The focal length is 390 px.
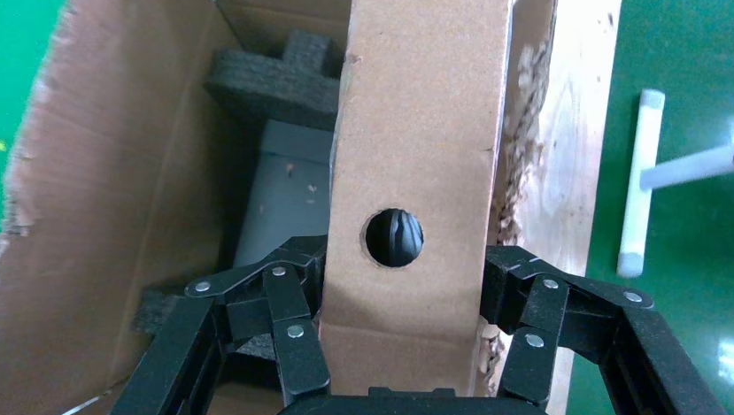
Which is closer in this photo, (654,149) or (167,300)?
(167,300)

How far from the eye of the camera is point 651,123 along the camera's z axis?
1.160 m

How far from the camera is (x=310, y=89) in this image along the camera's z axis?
40.3cm

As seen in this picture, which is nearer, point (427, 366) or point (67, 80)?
point (427, 366)

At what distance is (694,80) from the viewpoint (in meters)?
1.188

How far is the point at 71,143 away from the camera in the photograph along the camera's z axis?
0.277 meters

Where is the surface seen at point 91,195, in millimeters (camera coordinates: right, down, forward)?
(-215, -10, 300)

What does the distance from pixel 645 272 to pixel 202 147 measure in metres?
1.269

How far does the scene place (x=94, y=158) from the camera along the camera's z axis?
0.298 meters

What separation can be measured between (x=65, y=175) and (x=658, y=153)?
143.9 centimetres

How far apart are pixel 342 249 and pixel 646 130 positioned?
1369 mm

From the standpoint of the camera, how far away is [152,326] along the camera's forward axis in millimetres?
368

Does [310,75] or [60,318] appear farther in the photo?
[310,75]

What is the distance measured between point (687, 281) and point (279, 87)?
132.9 cm

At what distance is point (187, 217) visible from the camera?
42.7 centimetres

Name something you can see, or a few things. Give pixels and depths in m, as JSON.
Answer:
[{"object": "grey panel", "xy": [289, 186], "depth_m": 0.489}]

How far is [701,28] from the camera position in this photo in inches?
46.96

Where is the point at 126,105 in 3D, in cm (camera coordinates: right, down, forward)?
(-19.9, -8.4, 32.0)
